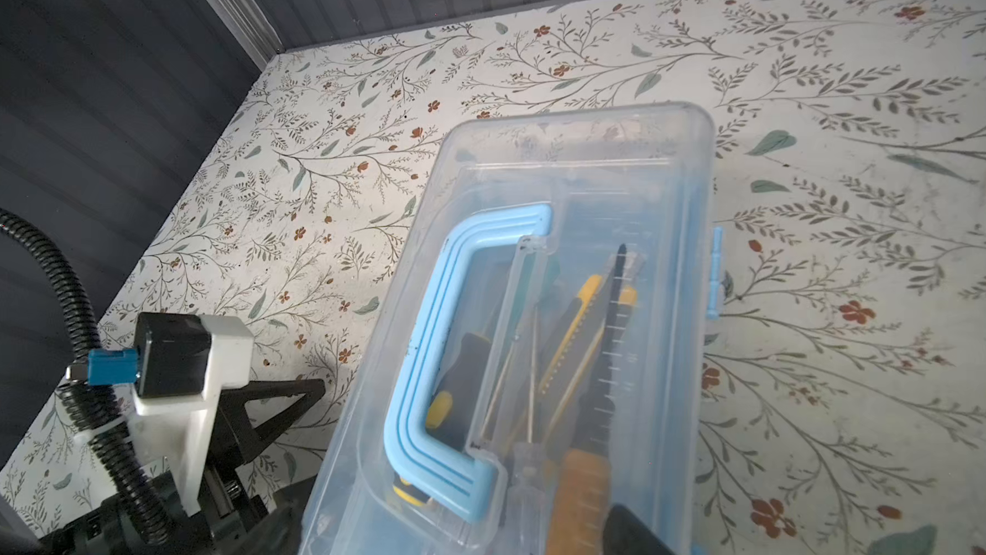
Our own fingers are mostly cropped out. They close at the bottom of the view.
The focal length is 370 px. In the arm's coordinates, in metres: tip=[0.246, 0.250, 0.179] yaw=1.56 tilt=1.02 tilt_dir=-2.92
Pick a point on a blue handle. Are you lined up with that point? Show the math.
Blue handle: at (454, 478)
Where the gripper would land if lowered straight down: (542, 533)
Error right in the image ≈ -0.016 m
Error up in the image ≈ 0.017 m
Image right, in the arm's axes = (cos(yaw), sin(yaw)) = (cos(1.56), sin(1.56)) = (0.011, 1.000)
Image up, in the arm's axes = (-sin(yaw), cos(yaw)) = (-1.000, 0.011)
Move = error right × image right + error up × image up = -0.016 × (0.011, 1.000) + 0.017 × (-1.000, 0.011) = (-0.017, -0.016) m
New position = tip + move = (0.246, 0.250) + (-0.017, -0.016) = (0.229, 0.234) m
Distance to move = √((-0.017)² + (-0.016)²) = 0.023 m
Lined up (within 0.02 m)? 0.023 ≥ 0.02, so no
